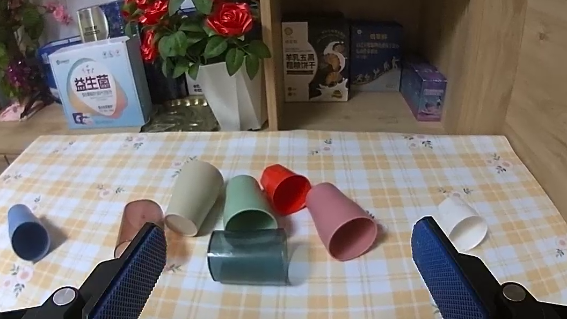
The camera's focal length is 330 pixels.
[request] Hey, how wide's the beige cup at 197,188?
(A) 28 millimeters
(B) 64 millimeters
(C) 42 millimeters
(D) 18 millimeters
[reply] B
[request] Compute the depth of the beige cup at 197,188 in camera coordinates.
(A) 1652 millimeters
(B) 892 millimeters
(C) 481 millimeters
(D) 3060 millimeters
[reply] C
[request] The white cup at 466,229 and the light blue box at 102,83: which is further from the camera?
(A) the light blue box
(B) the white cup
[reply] A
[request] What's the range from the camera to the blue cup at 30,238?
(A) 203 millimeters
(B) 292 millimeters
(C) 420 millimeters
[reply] C
